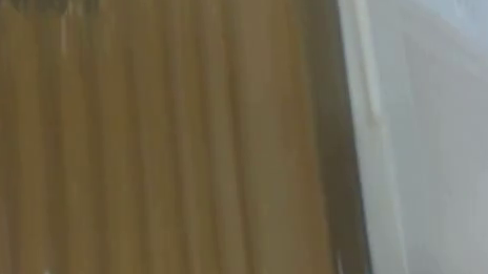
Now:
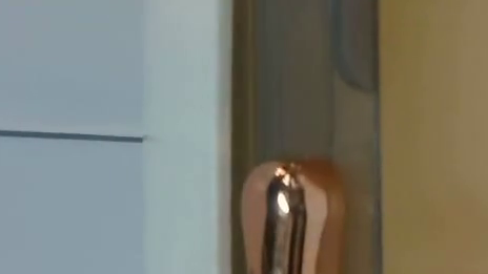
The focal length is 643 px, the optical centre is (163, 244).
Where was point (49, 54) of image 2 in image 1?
out of view
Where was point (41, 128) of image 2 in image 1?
out of view
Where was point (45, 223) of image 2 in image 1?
out of view
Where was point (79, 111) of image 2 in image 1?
out of view
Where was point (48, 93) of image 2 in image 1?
out of view
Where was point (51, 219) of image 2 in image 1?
out of view
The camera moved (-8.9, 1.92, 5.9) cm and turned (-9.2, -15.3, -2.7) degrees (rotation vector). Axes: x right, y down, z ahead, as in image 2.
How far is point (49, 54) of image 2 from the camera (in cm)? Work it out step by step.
Match in image 1: out of view, so can't triangulate
Depth by eye ~ 34.4 cm
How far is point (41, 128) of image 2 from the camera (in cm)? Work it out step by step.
Match in image 1: out of view, so can't triangulate
Depth by eye ~ 35.3 cm
